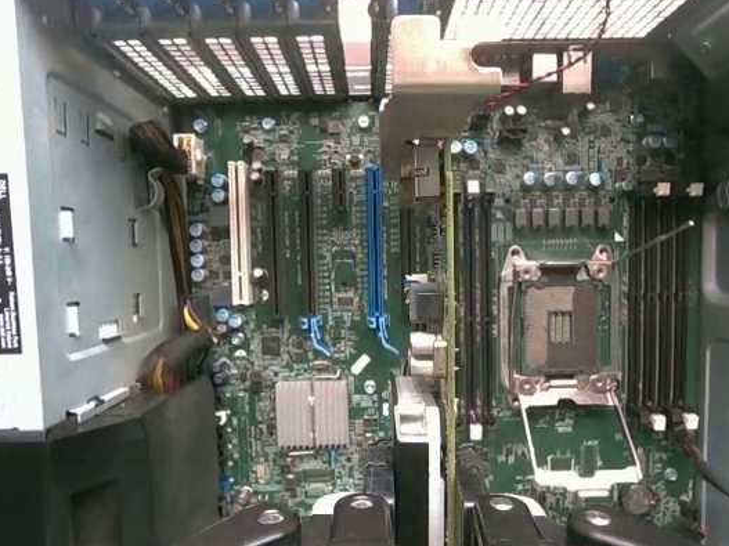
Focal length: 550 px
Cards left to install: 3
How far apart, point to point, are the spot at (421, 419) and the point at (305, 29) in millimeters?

182

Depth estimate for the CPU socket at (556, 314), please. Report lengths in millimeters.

338

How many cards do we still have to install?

There are 3 cards left to install.

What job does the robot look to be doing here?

Fitting or removing an expansion card

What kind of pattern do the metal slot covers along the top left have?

They're perforated with a mesh of small holes.

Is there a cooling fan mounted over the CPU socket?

No, it's uncovered

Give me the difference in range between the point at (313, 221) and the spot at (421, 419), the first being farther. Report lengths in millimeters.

208

